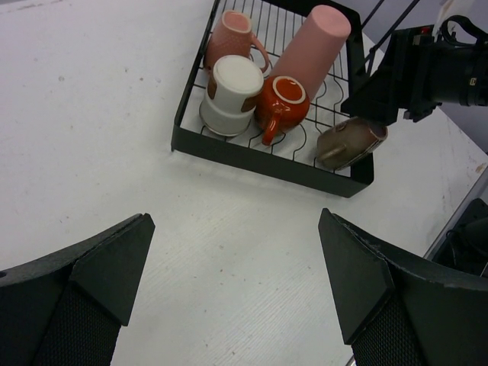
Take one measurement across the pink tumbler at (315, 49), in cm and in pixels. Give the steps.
Physical size ~ 6.6 cm
Endpoints: (294, 37), (334, 60)
Apparent size = sqrt((334 - 294)**2 + (60 - 37)**2) = 46 px
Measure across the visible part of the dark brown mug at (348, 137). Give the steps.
Physical size ~ 5.7 cm
Endpoints: (340, 123), (361, 158)
Apparent size = sqrt((361 - 340)**2 + (158 - 123)**2) = 41 px
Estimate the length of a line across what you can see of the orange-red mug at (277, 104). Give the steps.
Physical size ~ 8.1 cm
Endpoints: (256, 120), (303, 87)
Apparent size = sqrt((303 - 256)**2 + (120 - 87)**2) = 57 px
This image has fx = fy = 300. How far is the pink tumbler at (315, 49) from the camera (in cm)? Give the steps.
Depth = focal length * physical size / apparent size = 300 * 6.6 / 46 = 43.0 cm
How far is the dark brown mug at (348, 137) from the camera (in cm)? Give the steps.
Depth = focal length * physical size / apparent size = 300 * 5.7 / 41 = 41.7 cm
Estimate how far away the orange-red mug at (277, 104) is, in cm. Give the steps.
Depth = focal length * physical size / apparent size = 300 * 8.1 / 57 = 42.6 cm
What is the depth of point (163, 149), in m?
0.418
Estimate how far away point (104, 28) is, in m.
0.477
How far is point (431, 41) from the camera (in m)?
0.294
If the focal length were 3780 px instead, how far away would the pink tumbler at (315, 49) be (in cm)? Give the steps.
Depth = focal length * physical size / apparent size = 3780 * 6.6 / 46 = 542.3 cm
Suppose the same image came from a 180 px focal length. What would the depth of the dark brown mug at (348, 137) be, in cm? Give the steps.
Depth = focal length * physical size / apparent size = 180 * 5.7 / 41 = 25.0 cm
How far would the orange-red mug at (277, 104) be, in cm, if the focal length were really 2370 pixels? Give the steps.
Depth = focal length * physical size / apparent size = 2370 * 8.1 / 57 = 336.8 cm
